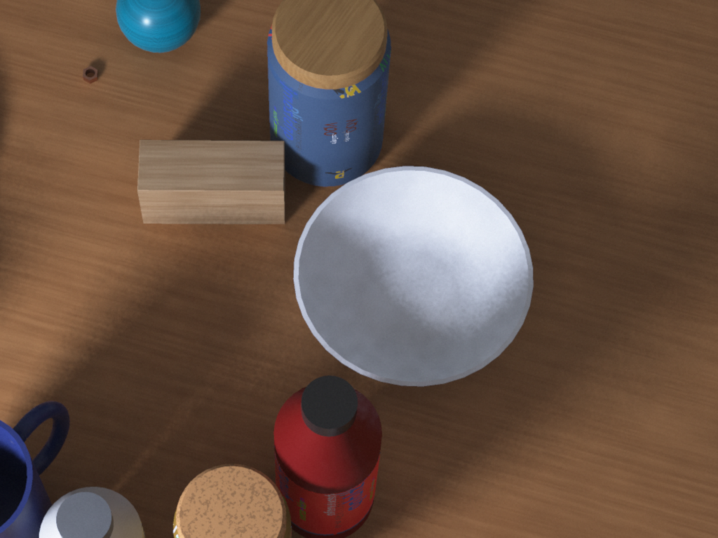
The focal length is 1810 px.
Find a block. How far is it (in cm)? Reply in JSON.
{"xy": [212, 181], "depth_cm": 114.2}
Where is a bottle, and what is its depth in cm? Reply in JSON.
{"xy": [327, 457], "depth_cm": 97.9}
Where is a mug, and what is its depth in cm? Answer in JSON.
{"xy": [17, 471], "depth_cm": 109.3}
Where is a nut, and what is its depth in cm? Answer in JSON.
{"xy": [88, 71], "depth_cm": 122.5}
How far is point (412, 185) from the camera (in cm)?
116.9
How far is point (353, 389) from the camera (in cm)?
96.1
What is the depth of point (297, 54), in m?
1.07
